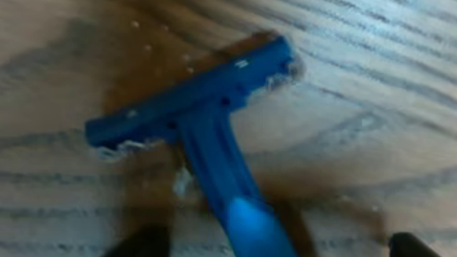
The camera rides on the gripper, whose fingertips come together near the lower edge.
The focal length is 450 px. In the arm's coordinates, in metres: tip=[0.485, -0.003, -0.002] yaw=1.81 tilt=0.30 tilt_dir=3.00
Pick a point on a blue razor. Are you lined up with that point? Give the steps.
Blue razor: pixel (183, 117)
Where the gripper would land: (271, 249)
Gap right in the image ≈ -0.017 m
Gap up in the image ≈ 0.030 m
Image right, in the arm's axes = (cos(yaw), sin(yaw)) = (cos(1.81), sin(1.81)) = (-0.237, 0.972)
Image up, in the arm's axes = (-sin(yaw), cos(yaw)) = (-0.972, -0.237)
Move = gap right × image right + gap up × image up = -0.017 × (-0.237, 0.972) + 0.030 × (-0.972, -0.237) = (-0.025, -0.024) m
Target = tip + move = (0.485, -0.003) + (-0.025, -0.024) = (0.460, -0.027) m
Length of the move = √((-0.025)² + (-0.024)²) = 0.035 m
Lined up (within 0.02 m)? 0.035 ≥ 0.02, so no
